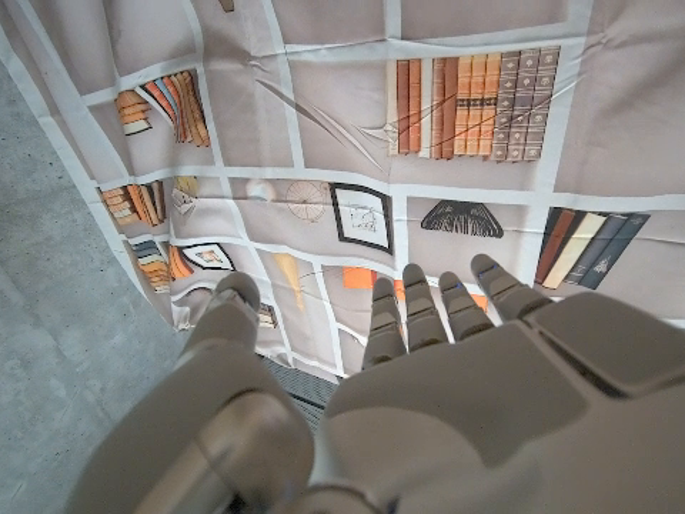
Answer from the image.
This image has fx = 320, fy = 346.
what is distance of the point at (211, 46) to the camera
Use a full sentence. Answer: The distance from the camera to the point at (211, 46) is 49.7 centimeters.
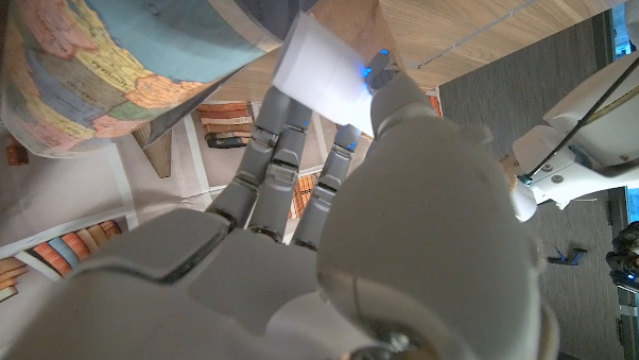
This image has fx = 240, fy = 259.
what is distance of the point at (229, 175) to the camera
Use a full sentence. Answer: The distance from the camera to the point at (229, 175) is 59.9 centimeters.
